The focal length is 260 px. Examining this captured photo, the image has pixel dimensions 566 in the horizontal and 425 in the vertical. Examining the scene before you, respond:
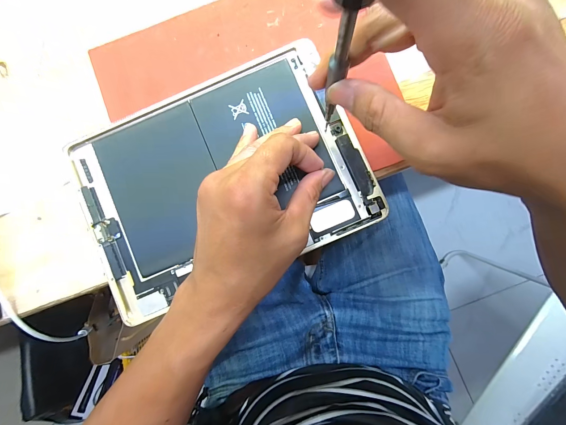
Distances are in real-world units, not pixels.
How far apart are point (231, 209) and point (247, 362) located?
308 mm

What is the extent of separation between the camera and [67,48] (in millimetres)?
300

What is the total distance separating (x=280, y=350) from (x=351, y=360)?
3.74 inches

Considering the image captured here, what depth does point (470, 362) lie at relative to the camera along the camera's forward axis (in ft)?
2.861

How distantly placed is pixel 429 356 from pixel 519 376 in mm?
296

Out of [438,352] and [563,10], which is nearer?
[563,10]

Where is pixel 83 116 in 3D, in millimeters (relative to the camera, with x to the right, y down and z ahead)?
(-243, -117, 316)

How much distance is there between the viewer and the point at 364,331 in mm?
356

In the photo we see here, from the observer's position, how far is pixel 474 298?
0.867 meters

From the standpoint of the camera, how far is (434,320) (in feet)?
1.208

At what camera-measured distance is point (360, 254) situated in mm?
405

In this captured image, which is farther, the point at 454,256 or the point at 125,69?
the point at 454,256

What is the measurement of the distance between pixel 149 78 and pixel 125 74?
2.1cm

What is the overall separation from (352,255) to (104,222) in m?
0.330

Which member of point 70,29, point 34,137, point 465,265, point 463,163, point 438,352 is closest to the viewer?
point 463,163

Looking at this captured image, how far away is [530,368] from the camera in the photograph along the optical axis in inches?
18.95

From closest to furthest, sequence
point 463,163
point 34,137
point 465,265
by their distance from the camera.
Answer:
point 463,163, point 34,137, point 465,265

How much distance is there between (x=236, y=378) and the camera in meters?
0.357

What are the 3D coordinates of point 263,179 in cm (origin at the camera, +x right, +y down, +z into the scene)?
(-1.0, -1.8, 14.0)

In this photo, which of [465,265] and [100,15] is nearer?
[100,15]

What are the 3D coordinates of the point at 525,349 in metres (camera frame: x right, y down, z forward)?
(0.459, 0.259, 0.488)

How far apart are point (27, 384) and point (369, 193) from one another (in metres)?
0.960

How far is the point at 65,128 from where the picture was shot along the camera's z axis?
296mm
